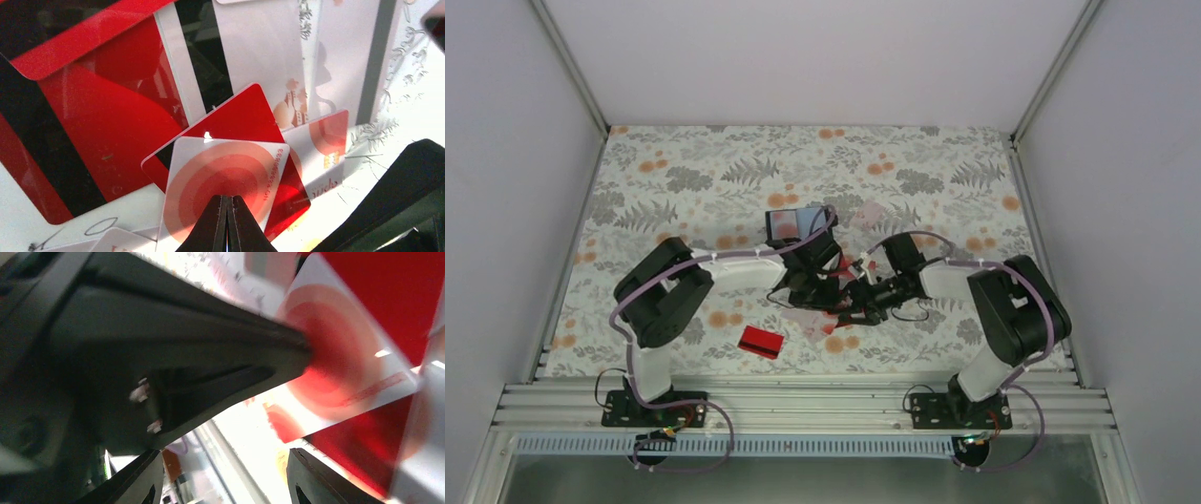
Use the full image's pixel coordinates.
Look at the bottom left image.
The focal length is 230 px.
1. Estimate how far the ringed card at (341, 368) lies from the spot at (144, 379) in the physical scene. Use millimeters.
70mm
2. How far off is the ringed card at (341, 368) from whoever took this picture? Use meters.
0.082m
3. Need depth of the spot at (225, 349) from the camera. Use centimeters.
6.8cm
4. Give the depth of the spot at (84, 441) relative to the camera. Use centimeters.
7.7cm
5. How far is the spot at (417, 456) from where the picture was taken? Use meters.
0.068m
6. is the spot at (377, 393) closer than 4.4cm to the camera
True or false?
false
